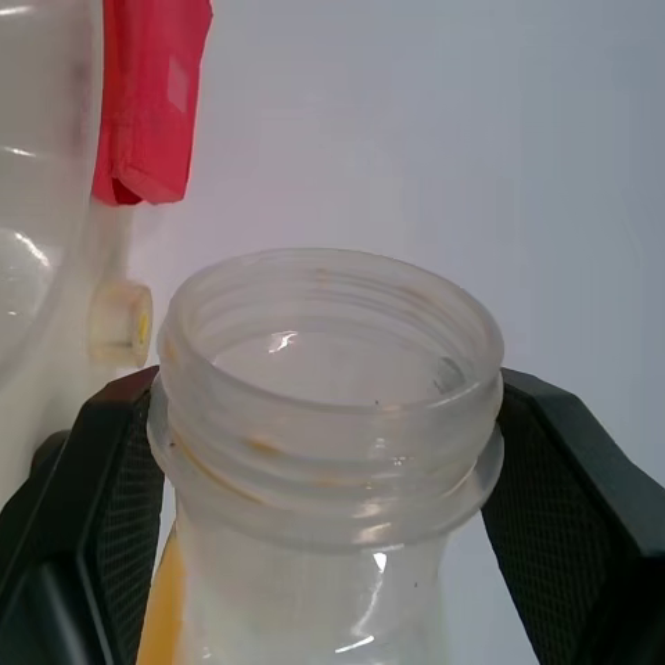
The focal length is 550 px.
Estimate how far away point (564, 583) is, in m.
0.066
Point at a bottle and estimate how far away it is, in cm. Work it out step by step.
Pixel: (302, 527)
Endpoints: (154, 454), (499, 466)
Apparent size = sqrt((499 - 154)**2 + (466 - 454)**2) = 345 px
Real size ~ 4.9 cm
Distance from the camera = focal length * real size / apparent size = 550 * 4.9 / 345 = 7.8 cm
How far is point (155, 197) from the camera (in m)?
0.570
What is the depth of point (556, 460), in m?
0.068
